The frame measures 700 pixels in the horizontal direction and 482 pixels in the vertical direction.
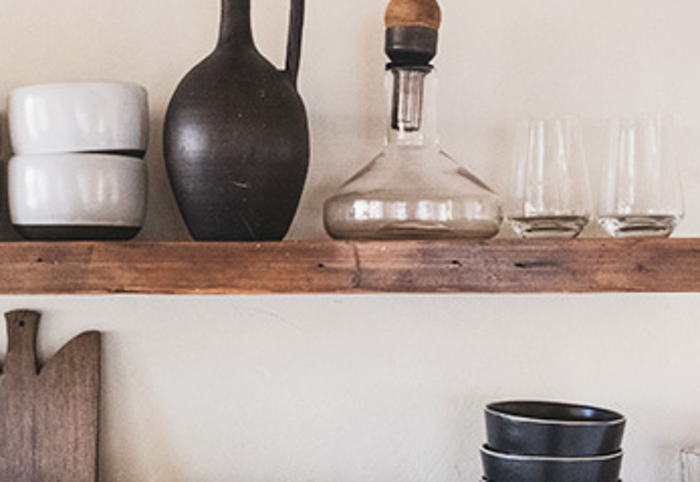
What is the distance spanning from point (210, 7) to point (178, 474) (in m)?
0.56

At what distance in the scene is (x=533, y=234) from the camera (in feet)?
3.74

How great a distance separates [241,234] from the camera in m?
1.07

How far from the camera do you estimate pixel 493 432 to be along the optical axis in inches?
42.7

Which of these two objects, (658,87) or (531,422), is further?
(658,87)

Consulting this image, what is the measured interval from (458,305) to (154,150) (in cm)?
41

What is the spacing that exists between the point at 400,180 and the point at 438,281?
150mm

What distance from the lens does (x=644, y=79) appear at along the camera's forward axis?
1.28 m

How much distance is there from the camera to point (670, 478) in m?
1.26

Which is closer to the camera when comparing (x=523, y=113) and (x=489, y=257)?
(x=489, y=257)

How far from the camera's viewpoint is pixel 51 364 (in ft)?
3.91

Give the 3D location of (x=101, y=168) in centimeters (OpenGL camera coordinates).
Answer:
(-26, 8, -107)

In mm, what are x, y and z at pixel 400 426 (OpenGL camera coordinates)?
(59, -222, -1243)

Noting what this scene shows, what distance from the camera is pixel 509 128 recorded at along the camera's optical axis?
126cm

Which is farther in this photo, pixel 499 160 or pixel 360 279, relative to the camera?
pixel 499 160

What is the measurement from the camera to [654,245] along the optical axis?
104 cm

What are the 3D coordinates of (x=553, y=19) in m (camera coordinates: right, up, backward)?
(0.24, 0.26, -1.27)

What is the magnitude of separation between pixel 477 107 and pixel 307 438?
443 mm

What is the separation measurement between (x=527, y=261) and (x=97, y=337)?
1.68ft

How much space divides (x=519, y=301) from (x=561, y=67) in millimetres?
284

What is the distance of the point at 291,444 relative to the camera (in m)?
1.23
